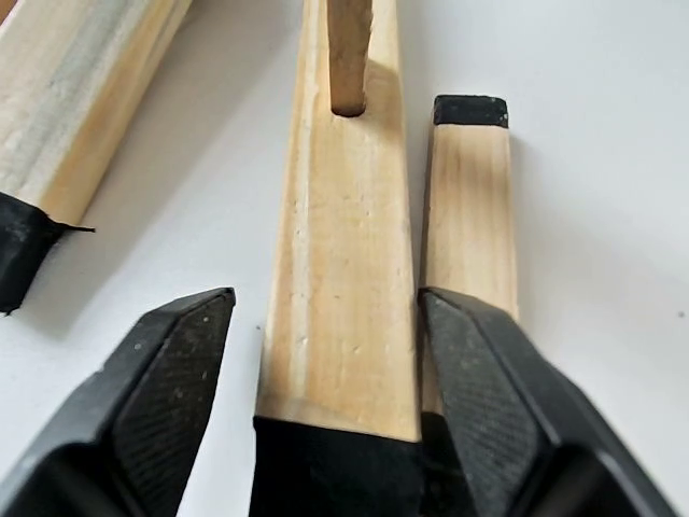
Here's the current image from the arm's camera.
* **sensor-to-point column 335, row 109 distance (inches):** 4.3
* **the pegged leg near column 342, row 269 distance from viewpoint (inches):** 3.7
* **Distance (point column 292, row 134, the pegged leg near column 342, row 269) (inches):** 2.0
